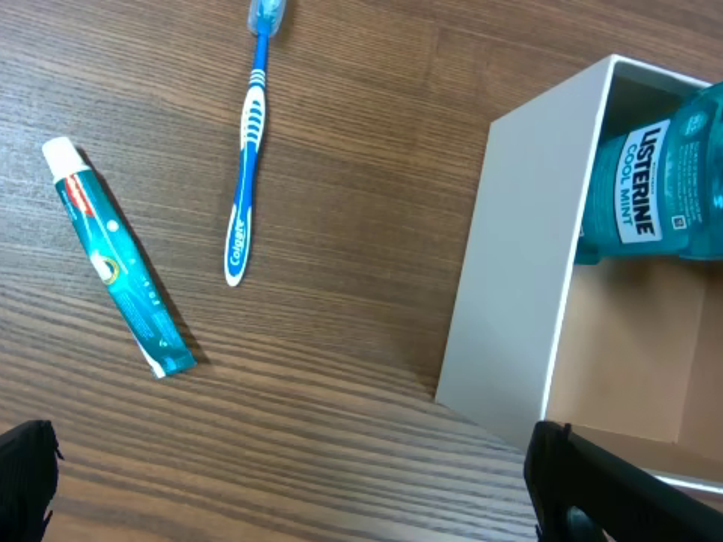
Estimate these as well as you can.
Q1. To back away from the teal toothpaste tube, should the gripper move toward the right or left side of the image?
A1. right

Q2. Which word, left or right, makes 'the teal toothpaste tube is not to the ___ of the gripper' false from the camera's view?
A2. left

